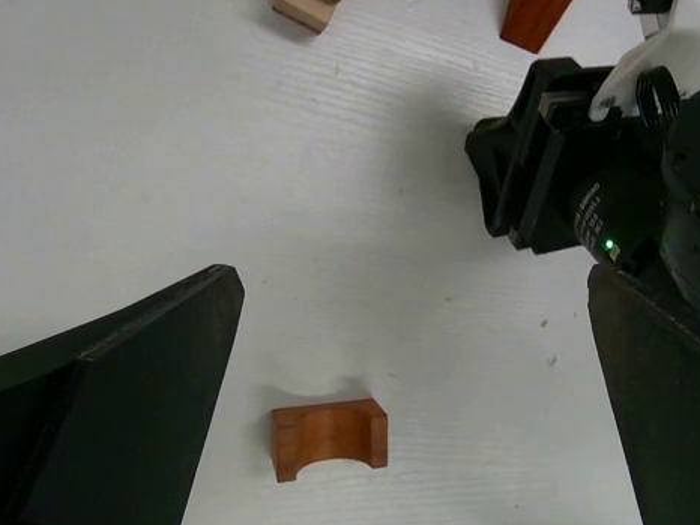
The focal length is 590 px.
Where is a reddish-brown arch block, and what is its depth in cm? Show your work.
Position in the image: (329, 437)
Endpoints: (271, 446), (388, 430)
Apparent size = √((388 - 271)² + (446 - 430)²) = 118 px
Real size ≈ 6.3 cm
Distance from the camera = focal length · real size / apparent size = 590 · 6.3 / 118 = 31.5 cm
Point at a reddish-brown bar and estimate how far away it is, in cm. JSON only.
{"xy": [543, 2], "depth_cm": 36.1}
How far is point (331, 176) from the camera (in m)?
0.339
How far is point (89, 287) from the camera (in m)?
0.296
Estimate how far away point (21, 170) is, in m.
0.285
